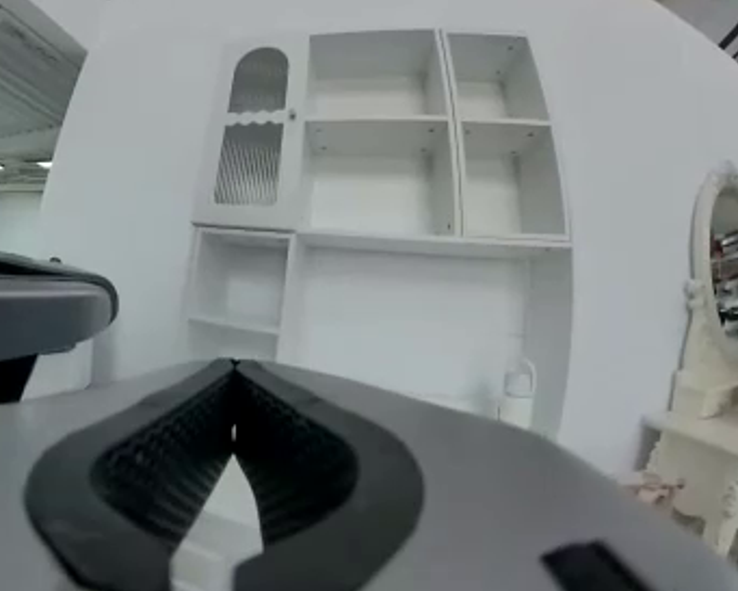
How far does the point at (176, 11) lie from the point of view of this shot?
105.0 centimetres
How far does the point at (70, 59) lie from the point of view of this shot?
104.0 centimetres
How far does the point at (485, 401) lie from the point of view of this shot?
109.2 centimetres
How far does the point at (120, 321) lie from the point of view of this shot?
102.7 centimetres
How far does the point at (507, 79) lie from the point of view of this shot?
102.5 centimetres
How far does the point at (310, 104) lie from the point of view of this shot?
86.9 centimetres
